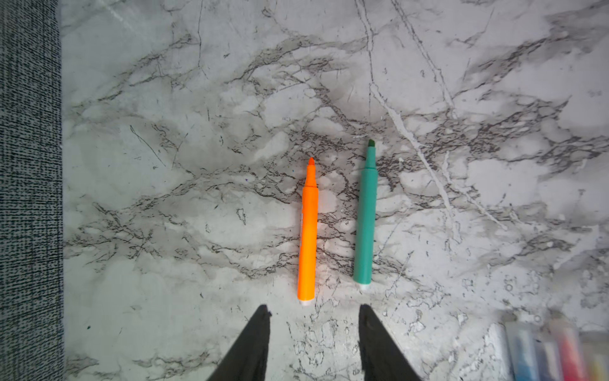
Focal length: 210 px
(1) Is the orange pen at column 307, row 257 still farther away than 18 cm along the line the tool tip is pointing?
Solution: nope
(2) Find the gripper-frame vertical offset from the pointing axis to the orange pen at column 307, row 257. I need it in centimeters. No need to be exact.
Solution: It's 4 cm down.
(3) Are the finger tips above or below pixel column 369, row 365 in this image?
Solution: In the image, the finger tips are above pixel column 369, row 365.
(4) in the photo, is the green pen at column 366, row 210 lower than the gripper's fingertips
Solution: Nope.
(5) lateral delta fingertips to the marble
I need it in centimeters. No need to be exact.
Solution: Roughly 11 cm left.
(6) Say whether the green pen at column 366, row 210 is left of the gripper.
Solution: nope
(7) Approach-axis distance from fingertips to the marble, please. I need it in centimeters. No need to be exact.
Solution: It's 18 cm.
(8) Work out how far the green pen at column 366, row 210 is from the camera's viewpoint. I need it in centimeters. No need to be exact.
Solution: The green pen at column 366, row 210 sits about 19 cm away.
